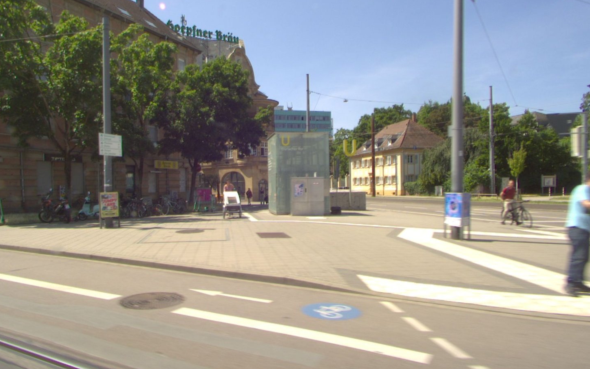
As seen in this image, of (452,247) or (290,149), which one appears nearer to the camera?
(452,247)

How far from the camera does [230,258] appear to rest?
8.37 m

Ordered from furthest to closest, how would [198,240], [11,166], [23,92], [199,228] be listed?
[11,166], [23,92], [199,228], [198,240]

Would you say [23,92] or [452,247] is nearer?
[452,247]

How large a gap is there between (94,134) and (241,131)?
1479 centimetres

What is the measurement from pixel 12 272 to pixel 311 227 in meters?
9.16

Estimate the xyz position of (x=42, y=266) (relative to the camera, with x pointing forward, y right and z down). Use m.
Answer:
(7.78, -5.21, 1.62)

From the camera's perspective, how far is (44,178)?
1061 inches

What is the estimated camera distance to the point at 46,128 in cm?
1982

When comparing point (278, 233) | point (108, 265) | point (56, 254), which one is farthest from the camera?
point (278, 233)

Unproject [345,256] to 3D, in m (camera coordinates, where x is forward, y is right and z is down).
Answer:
(8.68, 1.06, 1.48)

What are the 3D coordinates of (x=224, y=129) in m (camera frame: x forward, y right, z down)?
(29.16, -5.26, -3.92)

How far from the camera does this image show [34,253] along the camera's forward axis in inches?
374

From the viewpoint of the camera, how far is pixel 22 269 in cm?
745

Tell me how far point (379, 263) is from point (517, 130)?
50.3 m

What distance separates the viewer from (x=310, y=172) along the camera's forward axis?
2088 centimetres

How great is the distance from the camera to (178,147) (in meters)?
29.3

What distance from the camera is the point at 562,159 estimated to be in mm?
52691

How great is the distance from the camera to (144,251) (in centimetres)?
905

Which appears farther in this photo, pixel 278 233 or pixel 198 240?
pixel 278 233

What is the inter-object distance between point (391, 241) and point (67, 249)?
8.27 metres

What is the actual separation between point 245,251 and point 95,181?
85.0 ft

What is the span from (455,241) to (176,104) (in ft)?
75.0
